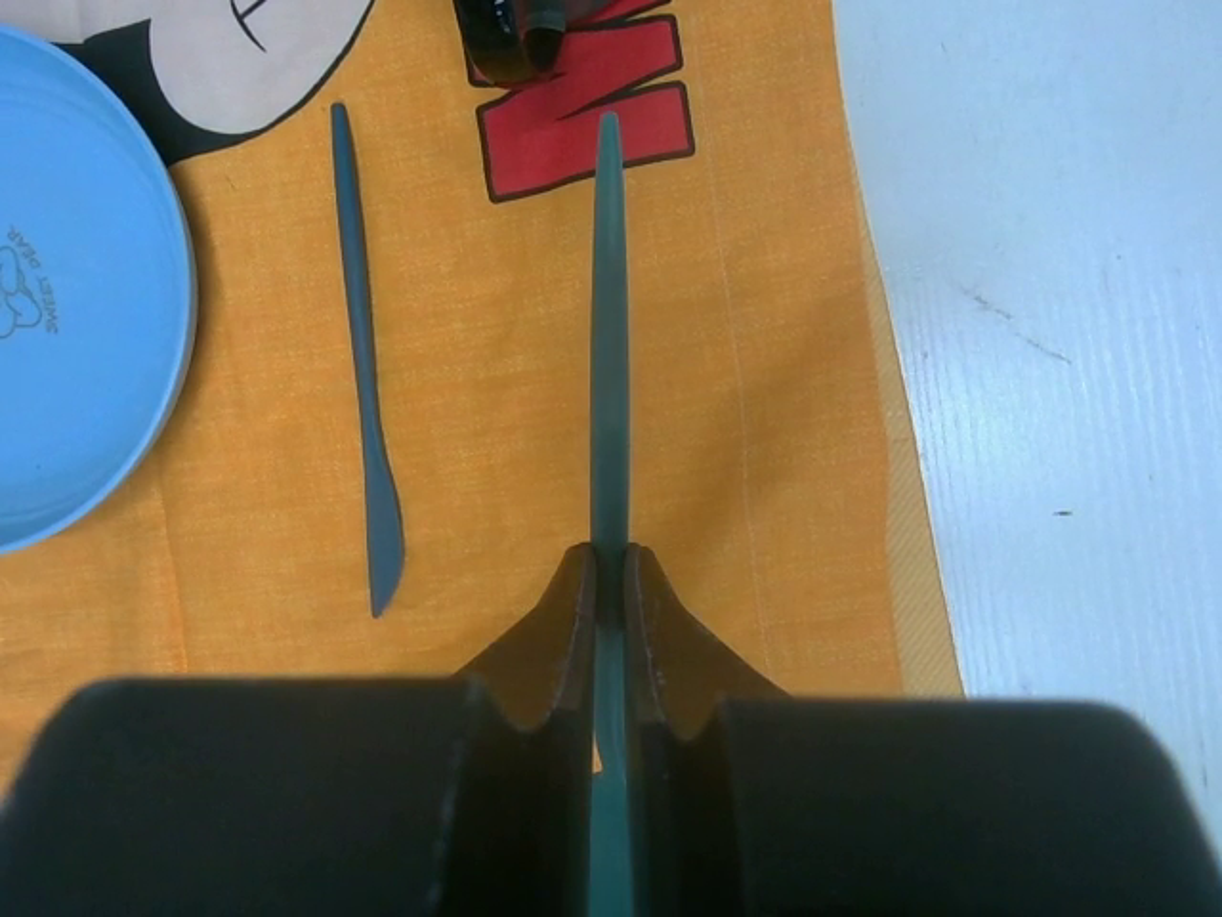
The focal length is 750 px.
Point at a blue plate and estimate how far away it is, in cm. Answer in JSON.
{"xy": [96, 247], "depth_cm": 28.8}
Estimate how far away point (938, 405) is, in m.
0.245
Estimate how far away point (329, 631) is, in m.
0.286
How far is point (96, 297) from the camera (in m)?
0.290
